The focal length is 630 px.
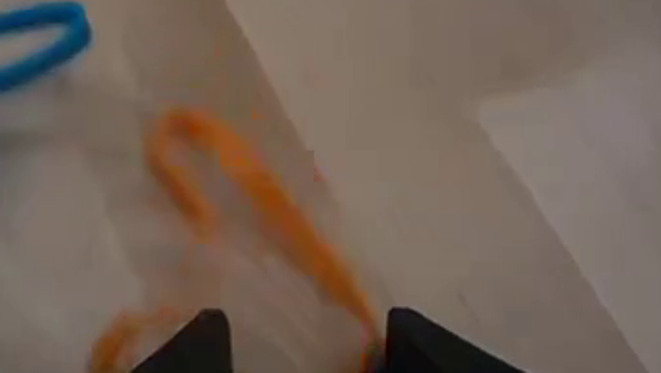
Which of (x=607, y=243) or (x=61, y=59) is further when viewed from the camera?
(x=607, y=243)

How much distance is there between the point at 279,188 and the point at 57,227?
43 millimetres

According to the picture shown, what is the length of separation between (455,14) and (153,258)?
10.0cm

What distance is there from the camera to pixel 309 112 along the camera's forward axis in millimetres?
138

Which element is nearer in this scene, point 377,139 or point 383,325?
point 383,325

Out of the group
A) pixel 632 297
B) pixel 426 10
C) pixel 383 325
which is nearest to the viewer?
pixel 383 325

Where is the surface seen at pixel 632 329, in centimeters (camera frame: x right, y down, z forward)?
(6.1, 2.9, 13.5)

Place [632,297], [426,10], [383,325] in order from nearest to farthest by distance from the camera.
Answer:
[383,325] → [632,297] → [426,10]

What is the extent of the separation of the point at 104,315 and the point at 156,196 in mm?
25

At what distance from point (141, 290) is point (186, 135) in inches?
1.33

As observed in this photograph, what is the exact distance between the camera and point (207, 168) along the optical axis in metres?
0.124

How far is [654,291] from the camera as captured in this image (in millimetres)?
142

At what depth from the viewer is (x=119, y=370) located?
10.1 cm

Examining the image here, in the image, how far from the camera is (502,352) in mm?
124

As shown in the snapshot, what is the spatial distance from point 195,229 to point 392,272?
0.039 metres

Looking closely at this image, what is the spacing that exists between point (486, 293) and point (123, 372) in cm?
7.2

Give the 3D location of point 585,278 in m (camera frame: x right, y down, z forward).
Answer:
(0.053, 0.019, 0.138)

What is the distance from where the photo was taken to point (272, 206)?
124mm

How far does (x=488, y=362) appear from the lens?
8.5cm

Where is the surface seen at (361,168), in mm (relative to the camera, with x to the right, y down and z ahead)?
(6, -4, 135)

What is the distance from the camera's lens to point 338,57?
147 mm

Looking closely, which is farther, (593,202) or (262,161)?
(593,202)

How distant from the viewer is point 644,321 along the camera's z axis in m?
0.137
